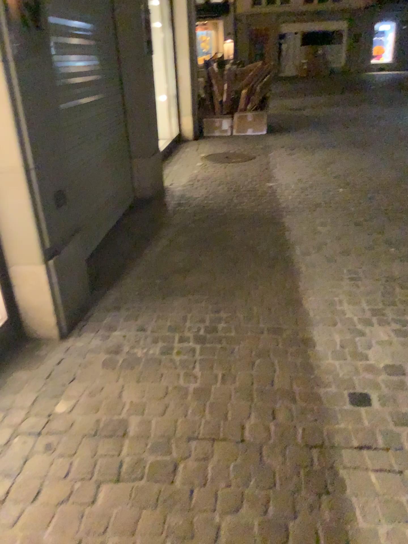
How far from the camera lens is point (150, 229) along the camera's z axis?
3891 mm

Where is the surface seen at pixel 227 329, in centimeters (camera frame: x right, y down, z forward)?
(13, 35, 245)

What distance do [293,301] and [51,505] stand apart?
5.62 ft

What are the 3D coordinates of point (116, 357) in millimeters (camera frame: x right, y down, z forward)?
(-429, 452, 2240)

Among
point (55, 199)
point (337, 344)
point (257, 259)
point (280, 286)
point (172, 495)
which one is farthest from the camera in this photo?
point (257, 259)

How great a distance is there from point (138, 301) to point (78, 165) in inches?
45.3

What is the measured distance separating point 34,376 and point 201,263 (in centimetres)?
147

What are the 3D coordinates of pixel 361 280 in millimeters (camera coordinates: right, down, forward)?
(1044, 95, 2975)

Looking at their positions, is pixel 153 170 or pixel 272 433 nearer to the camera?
pixel 272 433

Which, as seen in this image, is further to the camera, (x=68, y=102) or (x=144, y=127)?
(x=144, y=127)

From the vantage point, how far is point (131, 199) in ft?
14.8

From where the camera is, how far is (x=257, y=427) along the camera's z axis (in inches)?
70.8

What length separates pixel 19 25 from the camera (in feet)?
6.29

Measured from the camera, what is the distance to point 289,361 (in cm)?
219

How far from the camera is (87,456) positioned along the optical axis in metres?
1.68

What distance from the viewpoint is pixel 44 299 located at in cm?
224

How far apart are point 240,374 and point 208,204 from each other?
2.64 metres

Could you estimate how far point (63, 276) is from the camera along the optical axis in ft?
8.05

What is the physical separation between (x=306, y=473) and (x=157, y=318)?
4.04 ft

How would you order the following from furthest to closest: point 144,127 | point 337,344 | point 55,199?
point 144,127
point 55,199
point 337,344

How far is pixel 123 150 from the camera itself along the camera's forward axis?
434cm

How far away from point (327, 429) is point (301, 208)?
2.86 metres

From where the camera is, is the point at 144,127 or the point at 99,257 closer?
the point at 99,257
